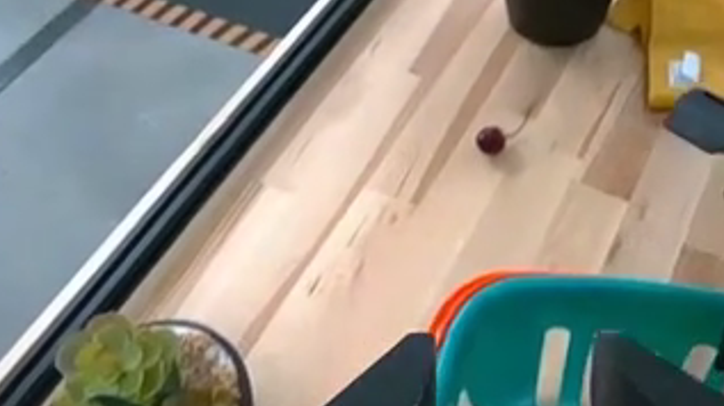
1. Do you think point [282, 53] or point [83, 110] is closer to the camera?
point [282, 53]
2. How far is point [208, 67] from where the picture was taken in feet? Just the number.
6.2
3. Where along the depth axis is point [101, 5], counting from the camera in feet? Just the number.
6.9
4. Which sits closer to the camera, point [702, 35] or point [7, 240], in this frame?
point [702, 35]
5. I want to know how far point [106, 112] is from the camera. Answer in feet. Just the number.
6.1
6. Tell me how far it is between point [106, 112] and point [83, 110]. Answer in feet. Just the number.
0.2
